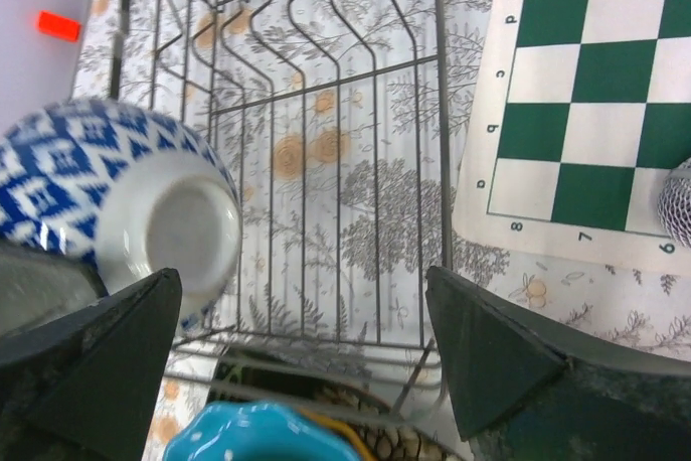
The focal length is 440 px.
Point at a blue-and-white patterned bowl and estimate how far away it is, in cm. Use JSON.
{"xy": [107, 188], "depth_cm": 15.1}
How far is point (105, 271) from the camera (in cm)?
14.9
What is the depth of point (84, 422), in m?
0.085
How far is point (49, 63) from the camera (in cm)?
64.1
